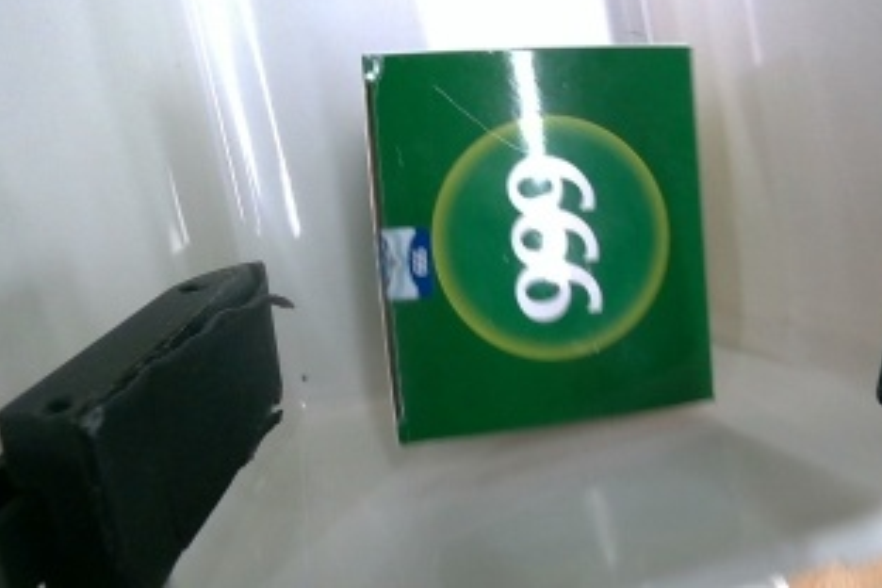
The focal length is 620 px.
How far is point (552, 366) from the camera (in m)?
0.144
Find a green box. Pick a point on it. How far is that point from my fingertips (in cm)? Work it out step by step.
Where the fingertips would meet: at (576, 284), depth ≈ 11.2 cm
Green box: at (535, 159), depth ≈ 14.1 cm
Forward = object depth - fingertip depth = 14.1 - 11.2 = 2.9 cm
Right of the fingertips ≈ -0.7 cm
Down from the fingertips ≈ -2.7 cm
Total distance = √(forward² + right² + down²) = √(2.9² + (-0.7)² + (-2.7)²) = 4.0 cm
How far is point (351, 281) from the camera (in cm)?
20.7
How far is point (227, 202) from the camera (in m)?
0.201
